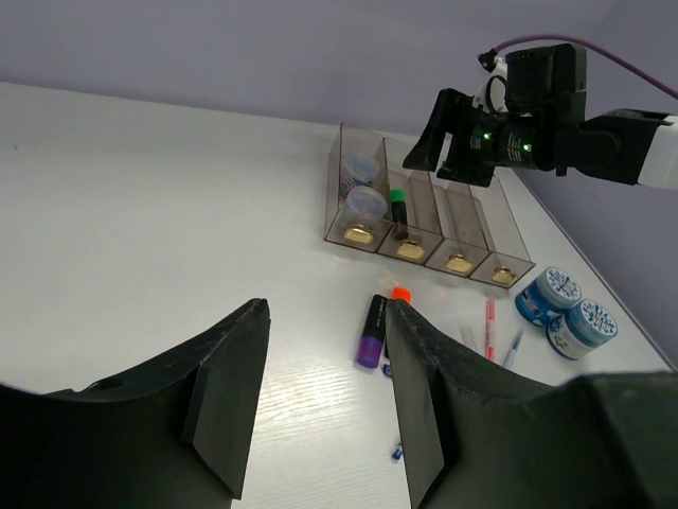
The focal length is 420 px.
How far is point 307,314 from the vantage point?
0.49 metres

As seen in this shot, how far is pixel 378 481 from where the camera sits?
39.8 centimetres

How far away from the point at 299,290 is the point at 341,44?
43.5 centimetres

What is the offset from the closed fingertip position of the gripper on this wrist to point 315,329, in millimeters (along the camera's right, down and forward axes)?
(-25, 64, 334)

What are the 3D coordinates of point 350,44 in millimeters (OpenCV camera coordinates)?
(14, -362, 690)

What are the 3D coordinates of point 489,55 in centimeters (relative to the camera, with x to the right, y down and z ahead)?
(17.8, -24.6, 49.3)

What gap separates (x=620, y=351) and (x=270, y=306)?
0.57 meters

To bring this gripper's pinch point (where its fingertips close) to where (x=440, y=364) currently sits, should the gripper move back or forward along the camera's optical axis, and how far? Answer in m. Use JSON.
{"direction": "back", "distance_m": 0.065}

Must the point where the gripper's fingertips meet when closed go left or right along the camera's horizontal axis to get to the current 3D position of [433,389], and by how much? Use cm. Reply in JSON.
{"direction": "right", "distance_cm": 2.2}

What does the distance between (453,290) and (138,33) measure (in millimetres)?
580

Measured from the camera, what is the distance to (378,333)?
0.49m

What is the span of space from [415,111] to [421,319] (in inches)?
31.90

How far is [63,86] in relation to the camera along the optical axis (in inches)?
23.51

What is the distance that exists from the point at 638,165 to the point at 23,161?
0.65m

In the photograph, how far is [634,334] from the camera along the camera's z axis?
70.3 cm

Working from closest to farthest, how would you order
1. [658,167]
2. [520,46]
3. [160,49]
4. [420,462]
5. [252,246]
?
[420,462] < [658,167] < [252,246] < [160,49] < [520,46]

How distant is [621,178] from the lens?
1.219 ft

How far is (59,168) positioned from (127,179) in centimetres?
7.5

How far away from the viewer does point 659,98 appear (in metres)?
0.73

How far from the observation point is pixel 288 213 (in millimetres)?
592

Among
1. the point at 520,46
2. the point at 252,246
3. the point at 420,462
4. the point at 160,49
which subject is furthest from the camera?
the point at 520,46

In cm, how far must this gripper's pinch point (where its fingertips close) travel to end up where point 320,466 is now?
29.7

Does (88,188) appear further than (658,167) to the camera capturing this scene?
Yes

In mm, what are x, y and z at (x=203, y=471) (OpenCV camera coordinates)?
(-27, 42, 82)

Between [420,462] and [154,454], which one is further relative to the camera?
[420,462]

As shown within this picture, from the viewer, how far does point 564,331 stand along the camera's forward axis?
590mm

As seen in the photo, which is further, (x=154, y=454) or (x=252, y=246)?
(x=252, y=246)
